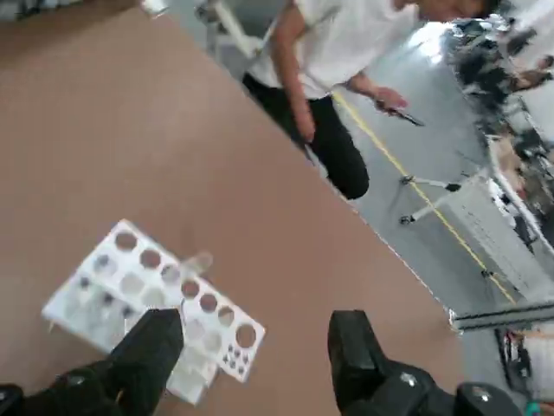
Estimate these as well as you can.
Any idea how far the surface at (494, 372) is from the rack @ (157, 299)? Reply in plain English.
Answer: Best guess: 3198 millimetres.
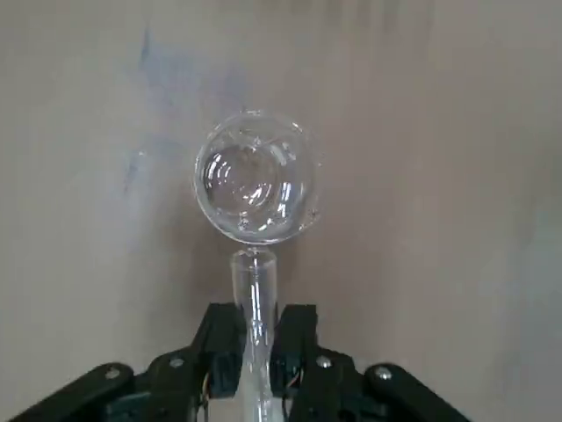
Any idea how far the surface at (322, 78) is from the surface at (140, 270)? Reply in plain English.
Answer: Best guess: 225 millimetres.
